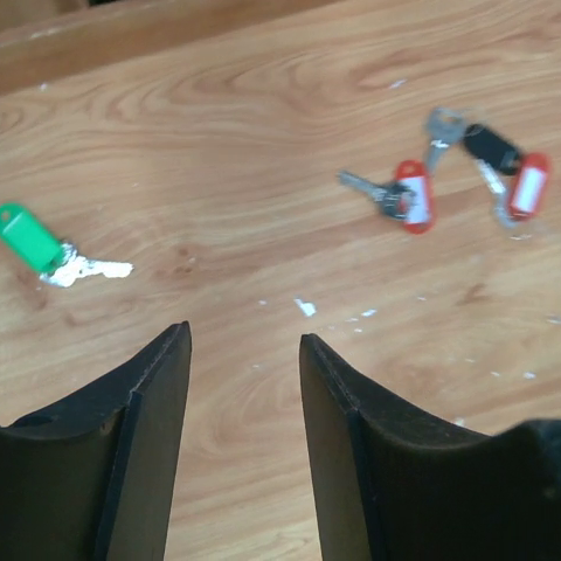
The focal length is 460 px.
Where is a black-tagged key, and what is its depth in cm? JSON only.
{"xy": [485, 145], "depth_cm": 30.4}
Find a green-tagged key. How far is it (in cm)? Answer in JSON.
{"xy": [20, 230], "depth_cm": 26.3}
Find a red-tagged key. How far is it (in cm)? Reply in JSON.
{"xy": [530, 187], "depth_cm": 30.9}
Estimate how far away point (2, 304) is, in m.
0.266
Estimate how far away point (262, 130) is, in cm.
28.7
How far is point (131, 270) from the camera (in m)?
0.276
